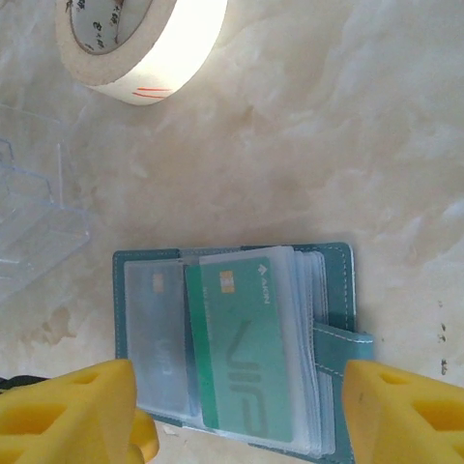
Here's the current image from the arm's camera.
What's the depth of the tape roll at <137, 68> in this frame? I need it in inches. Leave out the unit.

8.2

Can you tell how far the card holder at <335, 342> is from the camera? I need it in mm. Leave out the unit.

164

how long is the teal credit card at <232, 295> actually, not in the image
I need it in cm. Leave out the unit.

8.5

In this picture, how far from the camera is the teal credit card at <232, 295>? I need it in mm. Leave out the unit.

191

